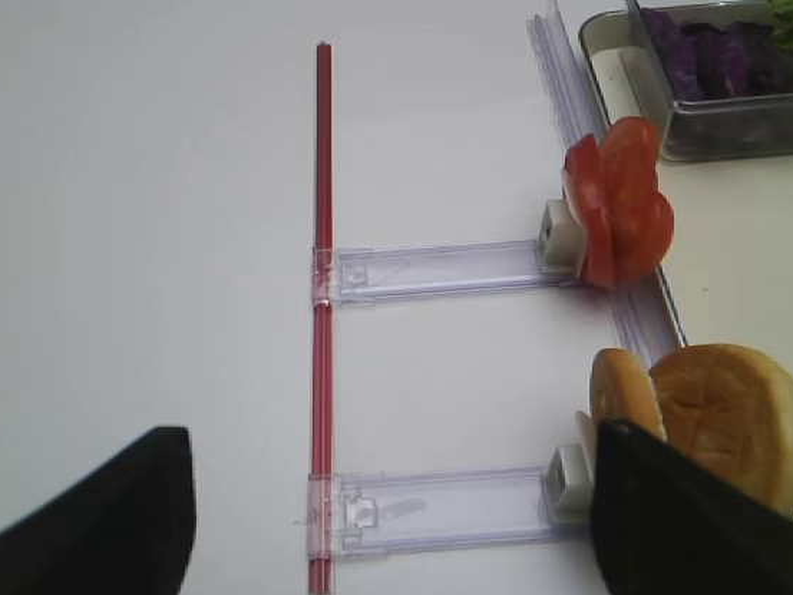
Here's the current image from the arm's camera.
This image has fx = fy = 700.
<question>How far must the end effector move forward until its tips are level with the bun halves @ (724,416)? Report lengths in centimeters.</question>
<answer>14.7 cm</answer>
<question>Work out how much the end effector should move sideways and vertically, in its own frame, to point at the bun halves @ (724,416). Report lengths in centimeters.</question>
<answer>right 13.7 cm, down 7.4 cm</answer>
